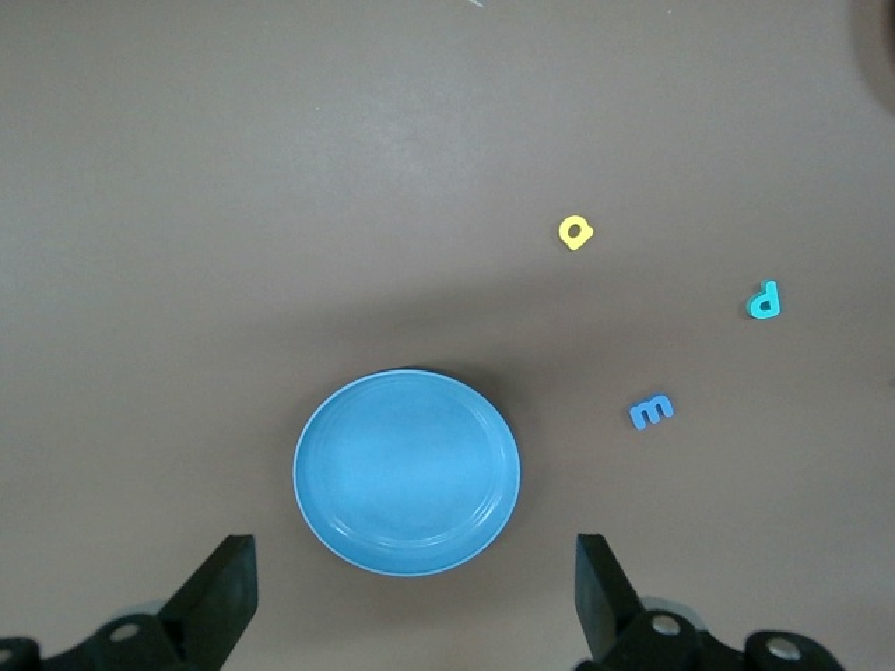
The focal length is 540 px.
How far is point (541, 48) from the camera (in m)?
0.418
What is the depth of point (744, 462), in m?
0.508
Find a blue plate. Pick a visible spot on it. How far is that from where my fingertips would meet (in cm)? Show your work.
Where the fingertips would meet: pixel (417, 546), depth ≈ 16.4 cm
Blue plate: pixel (406, 474), depth ≈ 49.2 cm
Forward = object depth - fingertip depth = 49.2 - 16.4 = 32.8 cm
Right of the fingertips ≈ -3.1 cm
Down from the fingertips ≈ 5.9 cm
Distance = sqrt(forward^2 + right^2 + down^2) = sqrt(32.8^2 + (-3.1)^2 + 5.9^2) = 33.5 cm
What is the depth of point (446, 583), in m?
0.528
